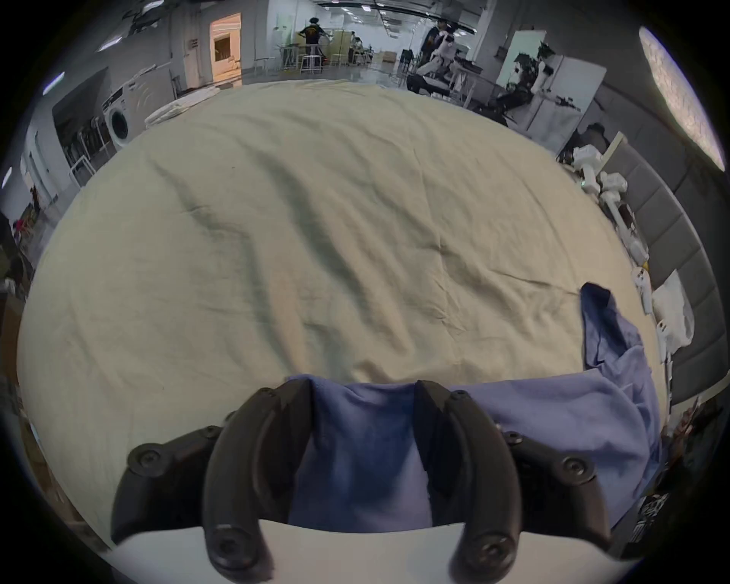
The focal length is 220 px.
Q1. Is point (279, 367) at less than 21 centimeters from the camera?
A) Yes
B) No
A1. A

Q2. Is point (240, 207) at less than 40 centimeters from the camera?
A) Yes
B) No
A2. A

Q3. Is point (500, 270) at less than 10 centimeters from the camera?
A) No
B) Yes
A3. A

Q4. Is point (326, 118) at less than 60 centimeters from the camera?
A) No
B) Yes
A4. B

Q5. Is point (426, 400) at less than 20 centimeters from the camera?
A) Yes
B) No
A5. A

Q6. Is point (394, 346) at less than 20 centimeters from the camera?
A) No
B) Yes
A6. B

